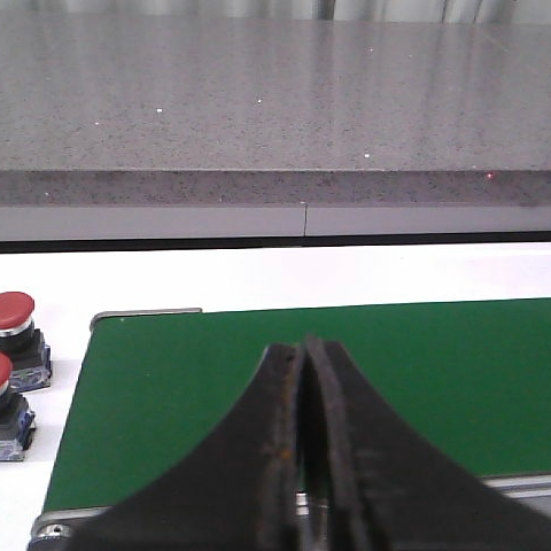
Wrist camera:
how far is the red button seen at column 5, row 310 in front of gripper along the direction its pointing
Answer: 273 mm forward.
